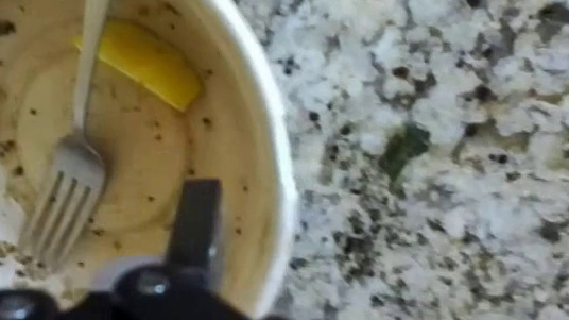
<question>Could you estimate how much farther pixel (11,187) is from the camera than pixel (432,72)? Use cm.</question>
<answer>5.7 centimetres</answer>
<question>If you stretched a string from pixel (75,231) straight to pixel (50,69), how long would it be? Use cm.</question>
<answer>7.5 centimetres</answer>
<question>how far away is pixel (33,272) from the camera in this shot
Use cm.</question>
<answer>36.4 centimetres</answer>
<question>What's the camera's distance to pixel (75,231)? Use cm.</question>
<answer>36.0 centimetres</answer>
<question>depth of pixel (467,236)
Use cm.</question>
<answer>32.0 centimetres</answer>
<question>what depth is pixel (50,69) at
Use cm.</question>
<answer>34.9 centimetres</answer>
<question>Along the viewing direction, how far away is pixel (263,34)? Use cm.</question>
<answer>32.2 centimetres</answer>
